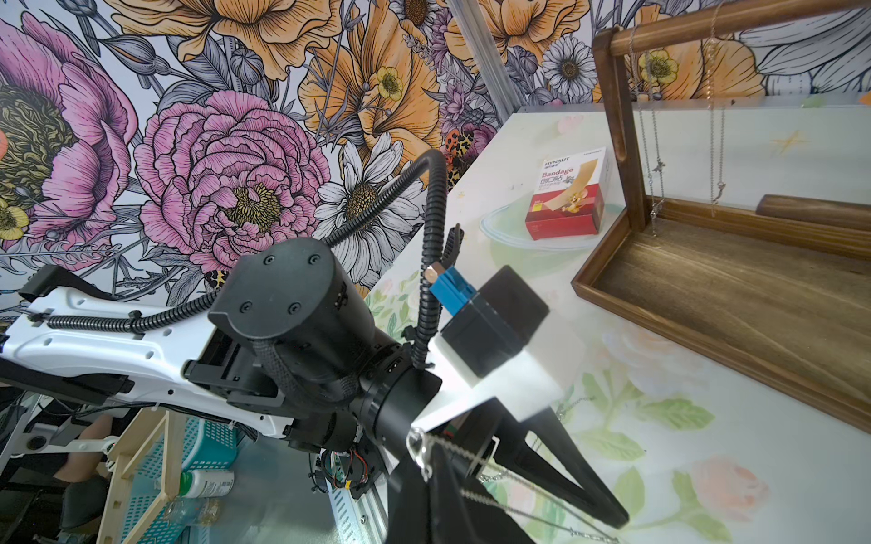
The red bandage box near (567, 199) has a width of 11 centimetres.
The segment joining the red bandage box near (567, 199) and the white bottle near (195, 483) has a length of 89 centimetres.
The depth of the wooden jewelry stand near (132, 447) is 81 centimetres.
